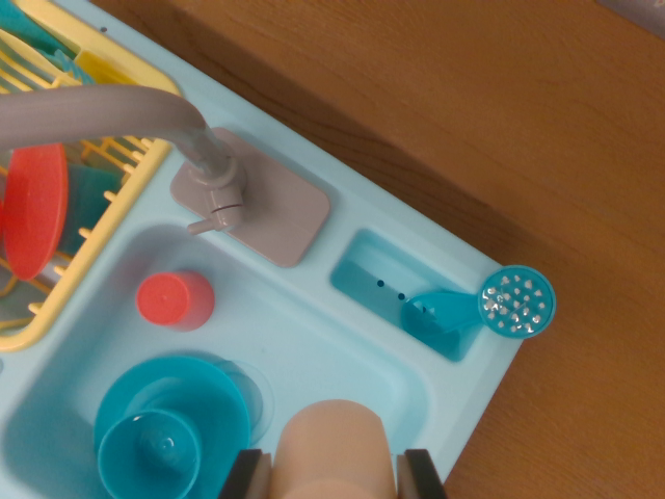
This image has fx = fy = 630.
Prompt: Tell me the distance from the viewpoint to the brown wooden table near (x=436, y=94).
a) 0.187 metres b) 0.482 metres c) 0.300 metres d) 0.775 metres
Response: b) 0.482 metres

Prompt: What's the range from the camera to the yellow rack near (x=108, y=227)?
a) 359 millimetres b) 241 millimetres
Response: a) 359 millimetres

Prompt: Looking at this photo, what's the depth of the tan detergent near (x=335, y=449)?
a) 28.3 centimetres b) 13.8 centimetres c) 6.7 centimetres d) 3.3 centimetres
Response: b) 13.8 centimetres

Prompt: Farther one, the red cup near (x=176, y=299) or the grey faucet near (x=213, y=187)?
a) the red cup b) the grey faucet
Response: a) the red cup

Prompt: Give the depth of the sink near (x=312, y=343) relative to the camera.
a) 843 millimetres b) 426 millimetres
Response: b) 426 millimetres

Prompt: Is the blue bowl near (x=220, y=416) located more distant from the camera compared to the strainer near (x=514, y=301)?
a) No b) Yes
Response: b) Yes

